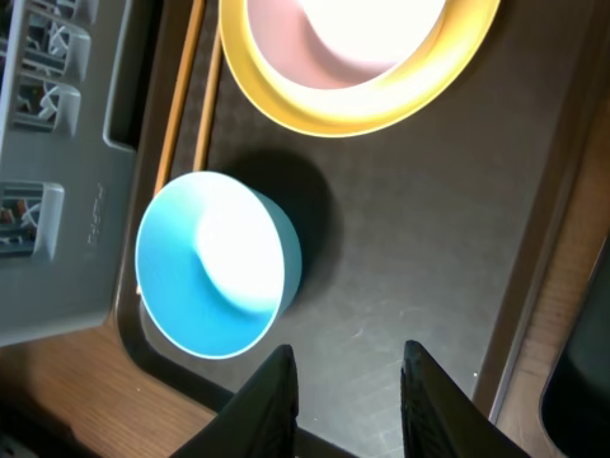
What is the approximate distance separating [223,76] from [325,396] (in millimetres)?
243

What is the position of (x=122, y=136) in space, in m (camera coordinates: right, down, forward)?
(-0.144, -0.074, 0.341)

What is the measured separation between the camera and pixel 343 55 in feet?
0.870

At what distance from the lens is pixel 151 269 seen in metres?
0.299

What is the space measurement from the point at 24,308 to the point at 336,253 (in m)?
0.235

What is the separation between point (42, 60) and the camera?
28.3 centimetres

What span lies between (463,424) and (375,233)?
0.676 ft

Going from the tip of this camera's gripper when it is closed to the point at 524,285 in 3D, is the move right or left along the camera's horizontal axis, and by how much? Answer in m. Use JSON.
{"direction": "right", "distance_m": 0.116}

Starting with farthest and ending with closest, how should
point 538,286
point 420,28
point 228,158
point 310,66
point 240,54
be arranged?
point 228,158 > point 240,54 > point 310,66 > point 420,28 > point 538,286

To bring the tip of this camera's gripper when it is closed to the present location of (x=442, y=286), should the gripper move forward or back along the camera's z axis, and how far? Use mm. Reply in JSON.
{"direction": "forward", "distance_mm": 151}

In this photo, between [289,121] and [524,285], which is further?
[289,121]

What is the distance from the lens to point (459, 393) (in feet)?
0.231

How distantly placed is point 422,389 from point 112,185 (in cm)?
33.1

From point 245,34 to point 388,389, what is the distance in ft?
0.850

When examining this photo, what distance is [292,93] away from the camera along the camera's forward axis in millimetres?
280

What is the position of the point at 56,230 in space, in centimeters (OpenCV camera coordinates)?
(-18.3, 0.1, 32.1)

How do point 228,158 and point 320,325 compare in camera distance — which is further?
point 228,158

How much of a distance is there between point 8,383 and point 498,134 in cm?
52.4

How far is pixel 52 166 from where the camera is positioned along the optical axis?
0.305m

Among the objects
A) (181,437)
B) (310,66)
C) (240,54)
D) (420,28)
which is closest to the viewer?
(420,28)

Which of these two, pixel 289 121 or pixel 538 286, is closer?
pixel 538 286

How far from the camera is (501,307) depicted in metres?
0.230

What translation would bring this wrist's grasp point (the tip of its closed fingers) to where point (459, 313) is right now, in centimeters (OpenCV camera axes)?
(8.5, 1.7, 14.7)

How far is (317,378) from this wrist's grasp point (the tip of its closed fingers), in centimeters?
20.7

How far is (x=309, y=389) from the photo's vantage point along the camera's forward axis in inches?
11.52

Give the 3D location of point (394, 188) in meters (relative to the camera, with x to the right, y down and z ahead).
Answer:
(0.057, -0.025, 0.257)

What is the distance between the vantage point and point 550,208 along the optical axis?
21.6 centimetres
